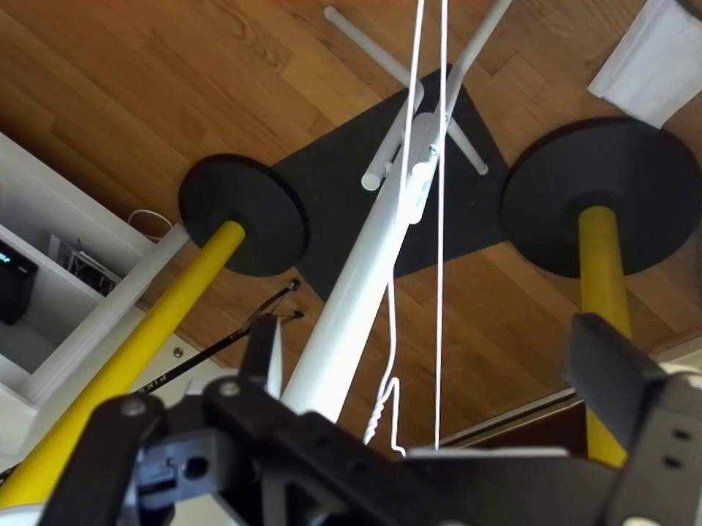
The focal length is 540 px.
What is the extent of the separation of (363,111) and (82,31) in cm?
69.3

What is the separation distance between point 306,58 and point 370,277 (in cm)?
82.9

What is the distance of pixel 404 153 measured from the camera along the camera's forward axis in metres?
0.533

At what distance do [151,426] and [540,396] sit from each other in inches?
61.11

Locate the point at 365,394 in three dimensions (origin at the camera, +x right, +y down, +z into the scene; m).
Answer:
(0.045, 0.434, 1.762)

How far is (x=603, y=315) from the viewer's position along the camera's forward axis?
2.701 ft

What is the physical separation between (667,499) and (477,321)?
137.3cm

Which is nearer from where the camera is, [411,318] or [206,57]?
[206,57]

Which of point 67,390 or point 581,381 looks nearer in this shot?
point 581,381

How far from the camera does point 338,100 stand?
114.5cm

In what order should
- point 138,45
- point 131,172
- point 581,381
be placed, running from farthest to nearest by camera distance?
point 131,172, point 138,45, point 581,381

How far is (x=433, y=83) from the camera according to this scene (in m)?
1.041

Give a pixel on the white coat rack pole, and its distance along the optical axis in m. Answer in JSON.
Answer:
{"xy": [352, 307], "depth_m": 0.385}

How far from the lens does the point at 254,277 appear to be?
153.3cm

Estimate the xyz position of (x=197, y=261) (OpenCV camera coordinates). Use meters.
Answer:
(-0.349, -0.004, 1.200)

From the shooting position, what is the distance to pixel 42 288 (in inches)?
51.32

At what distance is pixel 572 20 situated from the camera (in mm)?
907

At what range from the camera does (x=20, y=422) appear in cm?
104.1
